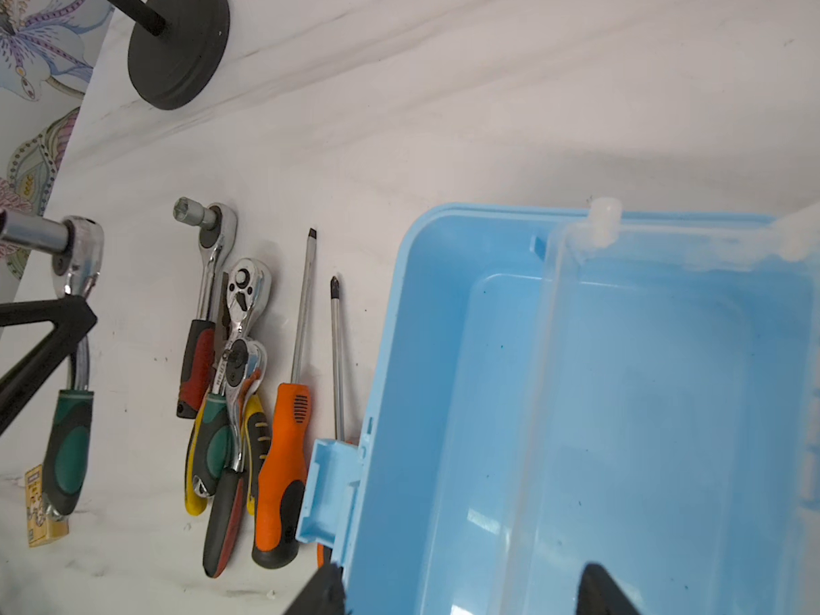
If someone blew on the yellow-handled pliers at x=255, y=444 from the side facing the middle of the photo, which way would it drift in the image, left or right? Left
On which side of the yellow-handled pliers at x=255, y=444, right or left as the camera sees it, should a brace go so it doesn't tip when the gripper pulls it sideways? Right
